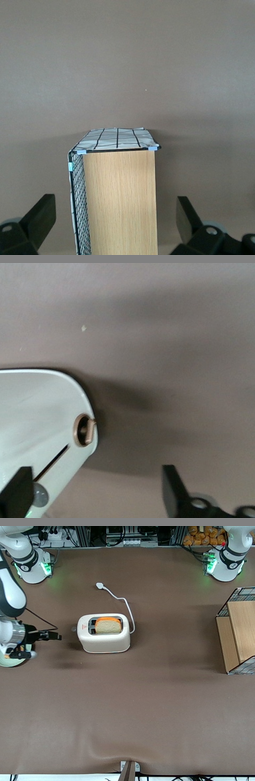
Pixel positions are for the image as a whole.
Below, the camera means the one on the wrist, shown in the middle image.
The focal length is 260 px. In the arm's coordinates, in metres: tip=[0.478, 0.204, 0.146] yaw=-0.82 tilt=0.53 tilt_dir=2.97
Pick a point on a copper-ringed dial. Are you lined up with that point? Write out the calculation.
Copper-ringed dial: pixel (83, 431)
Where the gripper would land: (165, 374)
Gap right in the picture ≈ -0.082 m
Gap up in the picture ≈ -0.069 m
Picture right, in the arm's axes = (cos(yaw), sin(yaw)) = (cos(-0.82), sin(-0.82)) = (0.682, -0.731)
Picture up, in the arm's axes = (-sin(yaw), cos(yaw)) = (0.731, 0.682)
Move = gap right * picture right + gap up * picture up = -0.082 * (0.682, -0.731) + (-0.069) * (0.731, 0.682) = (-0.106, 0.013) m
Goal = tip + move = (0.478, 0.204) + (-0.106, 0.013) = (0.372, 0.217) m
Length of the move = sqrt((-0.106)^2 + 0.013^2) = 0.107 m
Lined up (within 0.02 m)? 0.107 >= 0.02, so no
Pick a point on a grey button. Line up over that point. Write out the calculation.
Grey button: pixel (39, 494)
Where the gripper would land: (165, 374)
Gap right in the picture ≈ -0.066 m
Gap up in the picture ≈ -0.062 m
Picture right, in the arm's axes = (cos(yaw), sin(yaw)) = (cos(-0.82), sin(-0.82)) = (0.682, -0.731)
Picture up, in the arm's axes = (-sin(yaw), cos(yaw)) = (0.731, 0.682)
Move = gap right * picture right + gap up * picture up = -0.066 * (0.682, -0.731) + (-0.062) * (0.731, 0.682) = (-0.090, 0.006) m
Goal = tip + move = (0.478, 0.204) + (-0.090, 0.006) = (0.388, 0.210) m
Length of the move = sqrt((-0.090)^2 + 0.006^2) = 0.090 m
Lined up before the move (within 0.02 m)? 0.090 >= 0.02, so no
